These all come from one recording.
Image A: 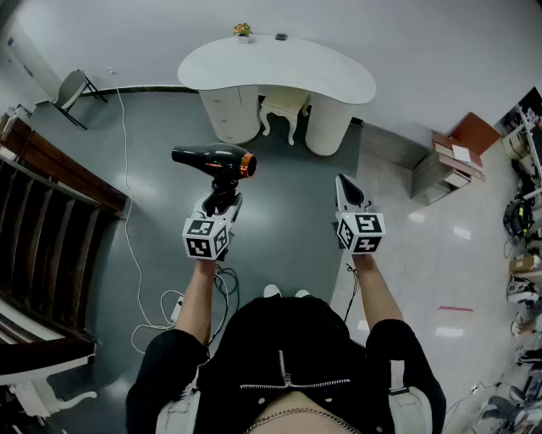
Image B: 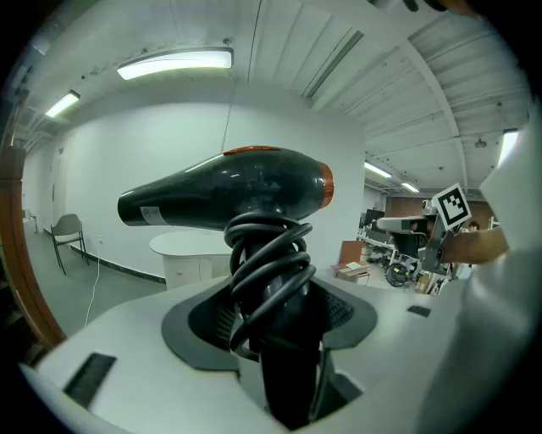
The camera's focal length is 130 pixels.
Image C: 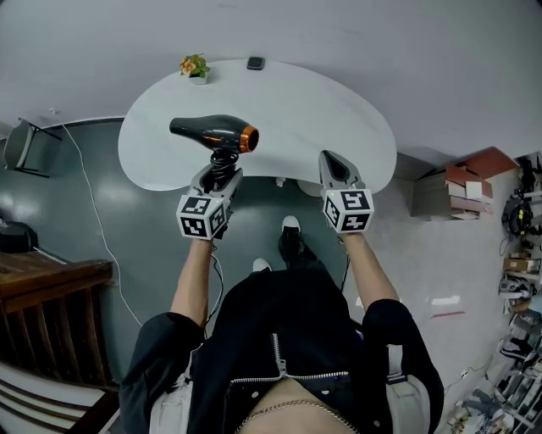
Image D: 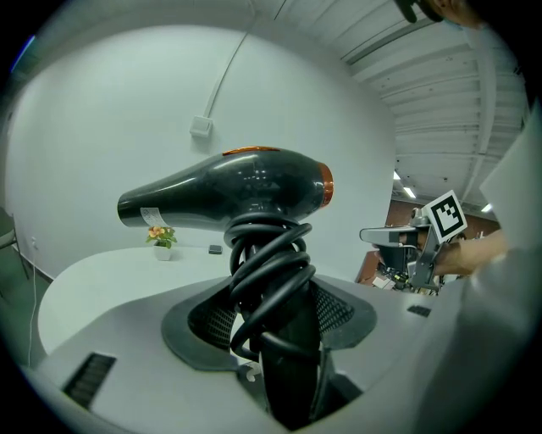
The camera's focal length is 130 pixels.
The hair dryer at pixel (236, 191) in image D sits 10.7cm from the camera.
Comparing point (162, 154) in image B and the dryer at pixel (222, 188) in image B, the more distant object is point (162, 154) in image B.
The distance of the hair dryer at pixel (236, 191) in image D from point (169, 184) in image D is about 7.6cm.
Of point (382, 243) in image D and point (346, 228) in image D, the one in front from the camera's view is point (382, 243) in image D.
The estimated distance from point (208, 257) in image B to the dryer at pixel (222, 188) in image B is 81.8cm.
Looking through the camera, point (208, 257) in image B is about 77.3cm away.
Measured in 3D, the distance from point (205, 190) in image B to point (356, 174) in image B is 207.1cm.
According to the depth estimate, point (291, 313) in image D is 7.9cm from the camera.
